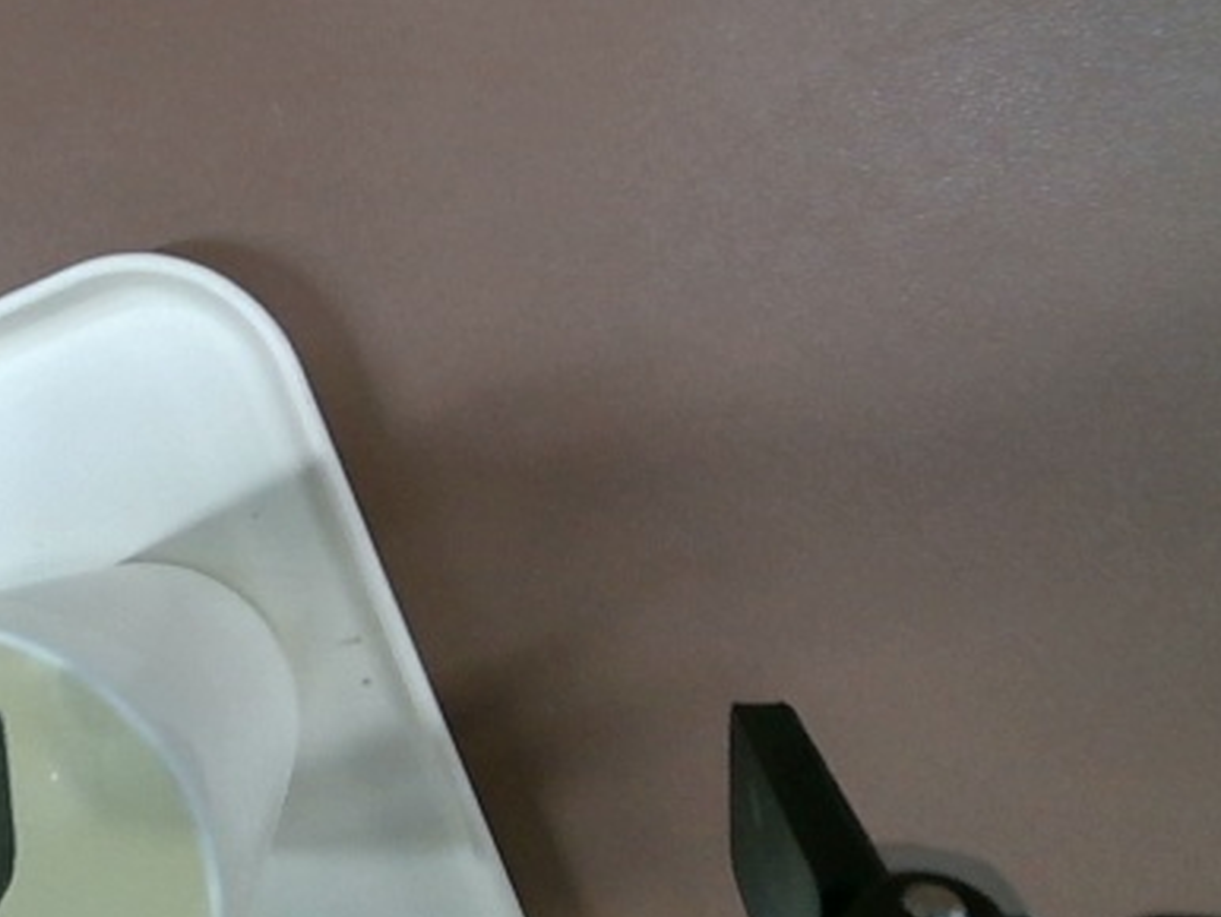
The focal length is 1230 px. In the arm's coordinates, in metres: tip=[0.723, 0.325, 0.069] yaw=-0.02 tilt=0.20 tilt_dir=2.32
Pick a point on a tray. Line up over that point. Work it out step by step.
Tray: pixel (115, 412)
Spot straight below the gripper: (444, 606)
Error right in the picture ≈ -0.063 m
Error up in the picture ≈ 0.038 m
Picture right, in the arm's axes = (cos(yaw), sin(yaw)) = (cos(-0.02), sin(-0.02)) = (1.000, -0.020)
Picture up, in the arm's axes = (-sin(yaw), cos(yaw)) = (0.020, 1.000)
Move = error right · picture right + error up · picture up = -0.063 · (1.000, -0.020) + 0.038 · (0.020, 1.000) = (-0.062, 0.039) m
Goal = tip + move = (0.723, 0.325) + (-0.062, 0.039) = (0.661, 0.364) m
Distance to move = √((-0.062)² + 0.039²) = 0.073 m
Lined up before the move (within 0.02 m)? 0.073 ≥ 0.02, so no
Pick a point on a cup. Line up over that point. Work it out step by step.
Cup: pixel (137, 681)
Spot straight below the gripper: (444, 606)
Error right in the picture ≈ -0.031 m
Error up in the picture ≈ 0.006 m (measured in the arm's xy plane; from this camera angle, the point appears below the landing spot)
Picture right, in the arm's axes = (cos(yaw), sin(yaw)) = (cos(-0.02), sin(-0.02)) = (1.000, -0.020)
Picture up, in the arm's axes = (-sin(yaw), cos(yaw)) = (0.020, 1.000)
Move = error right · picture right + error up · picture up = -0.031 · (1.000, -0.020) + 0.006 · (0.020, 1.000) = (-0.031, 0.007) m
Goal = tip + move = (0.723, 0.325) + (-0.031, 0.007) = (0.692, 0.332) m
Distance to move = √((-0.031)² + 0.007²) = 0.032 m
Lined up before the move (within 0.02 m)? 0.032 ≥ 0.02, so no
